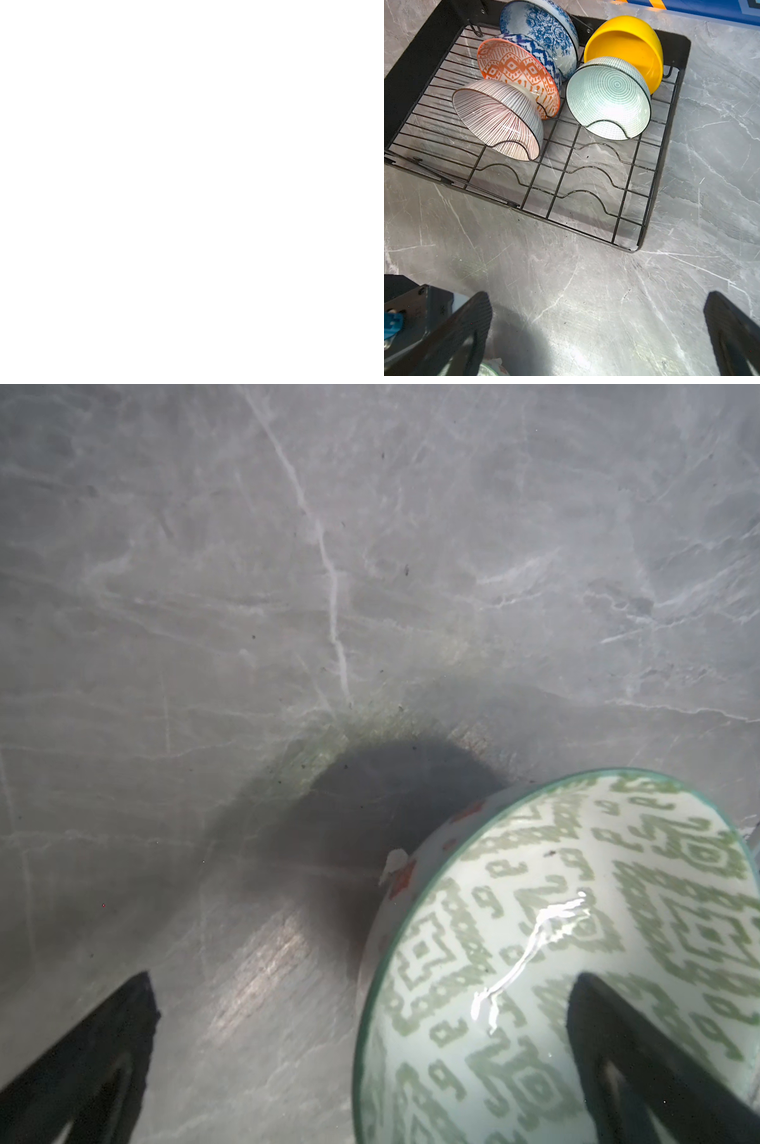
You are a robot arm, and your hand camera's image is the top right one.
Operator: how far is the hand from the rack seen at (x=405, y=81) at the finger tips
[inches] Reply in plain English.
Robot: Straight-line range from the fingertips to the rack seen at (x=405, y=81): 17.1 inches.
